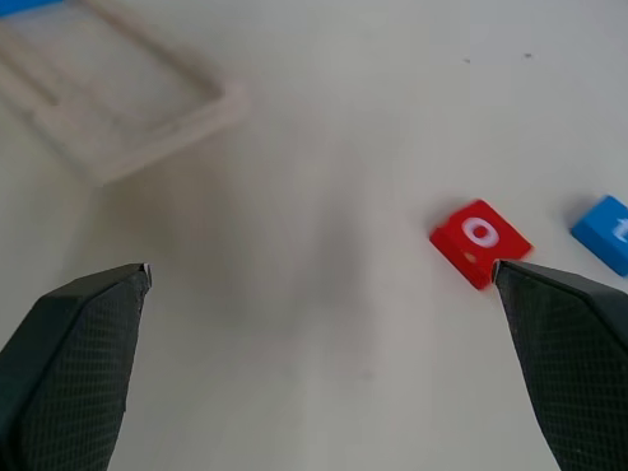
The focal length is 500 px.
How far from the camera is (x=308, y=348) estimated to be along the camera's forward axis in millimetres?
166

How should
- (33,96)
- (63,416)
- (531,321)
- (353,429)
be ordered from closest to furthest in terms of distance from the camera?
1. (63,416)
2. (531,321)
3. (353,429)
4. (33,96)

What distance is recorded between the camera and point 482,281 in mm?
194

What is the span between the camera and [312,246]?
19.1 cm

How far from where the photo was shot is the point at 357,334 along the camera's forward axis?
174mm

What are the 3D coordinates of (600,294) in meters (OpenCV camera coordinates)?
(0.043, 0.009, 0.076)

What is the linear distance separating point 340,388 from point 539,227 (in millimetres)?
123

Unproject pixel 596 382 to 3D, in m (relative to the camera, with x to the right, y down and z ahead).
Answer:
(0.039, 0.021, 0.070)

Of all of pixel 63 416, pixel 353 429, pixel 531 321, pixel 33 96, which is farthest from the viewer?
pixel 33 96

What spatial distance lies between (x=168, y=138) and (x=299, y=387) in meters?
0.115

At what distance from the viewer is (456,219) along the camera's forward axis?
0.205 meters

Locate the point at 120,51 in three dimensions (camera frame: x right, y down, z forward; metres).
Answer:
(-0.090, -0.086, 0.233)

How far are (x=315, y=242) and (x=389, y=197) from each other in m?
0.043

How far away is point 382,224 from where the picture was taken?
206 millimetres

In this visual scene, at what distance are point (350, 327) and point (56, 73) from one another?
0.166m

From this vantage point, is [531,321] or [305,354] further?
[305,354]

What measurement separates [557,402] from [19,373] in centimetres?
7.8

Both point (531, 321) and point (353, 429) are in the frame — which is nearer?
point (531, 321)

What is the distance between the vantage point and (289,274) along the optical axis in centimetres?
18.2

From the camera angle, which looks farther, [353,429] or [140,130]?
[140,130]

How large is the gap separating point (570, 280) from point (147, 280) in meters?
0.080

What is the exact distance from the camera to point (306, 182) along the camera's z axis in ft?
0.690

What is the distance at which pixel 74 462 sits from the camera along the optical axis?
0.214 feet
